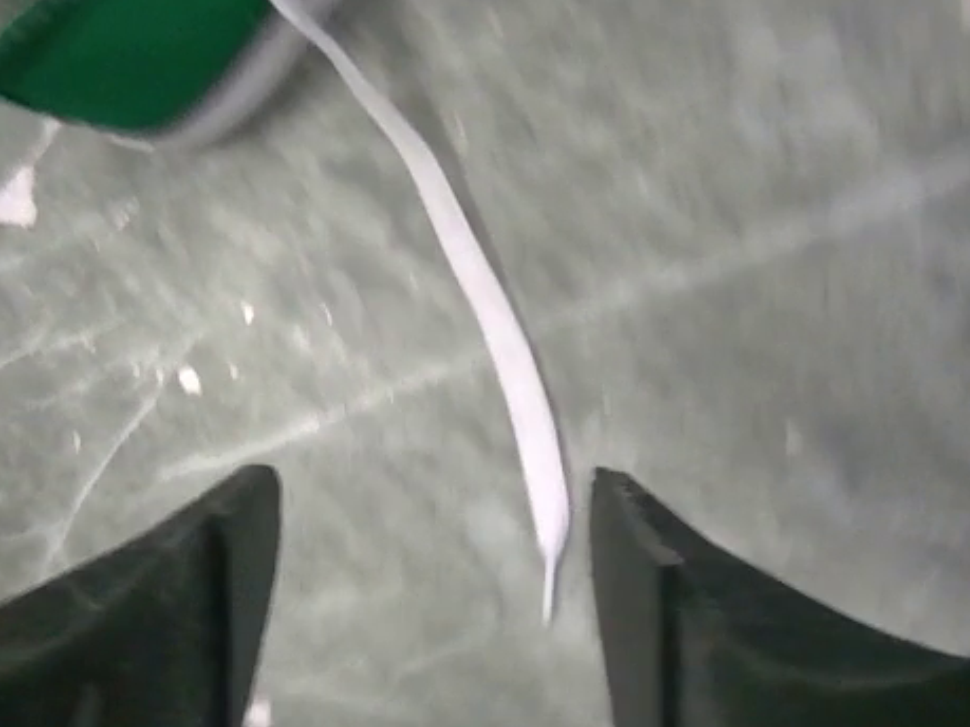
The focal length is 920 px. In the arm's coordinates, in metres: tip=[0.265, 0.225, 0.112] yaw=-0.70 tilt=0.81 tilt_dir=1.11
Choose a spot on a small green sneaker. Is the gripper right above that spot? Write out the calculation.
Small green sneaker: at (106, 28)
Spot straight below the gripper: (543, 411)
Offset right in the image ≈ -0.090 m
Offset up in the image ≈ 0.091 m
Image right, in the arm's axes = (cos(yaw), sin(yaw)) = (cos(-0.70), sin(-0.70)) = (0.765, -0.644)
Image up, in the arm's axes = (-sin(yaw), cos(yaw)) = (0.644, 0.765)
Move = offset right · image right + offset up · image up = -0.090 · (0.765, -0.644) + 0.091 · (0.644, 0.765) = (-0.010, 0.128) m
Target = tip + move = (0.265, 0.225) + (-0.010, 0.128) = (0.255, 0.353) m
Length of the move = √((-0.010)² + 0.128²) = 0.128 m
Lined up (within 0.02 m)? 0.128 ≥ 0.02, so no
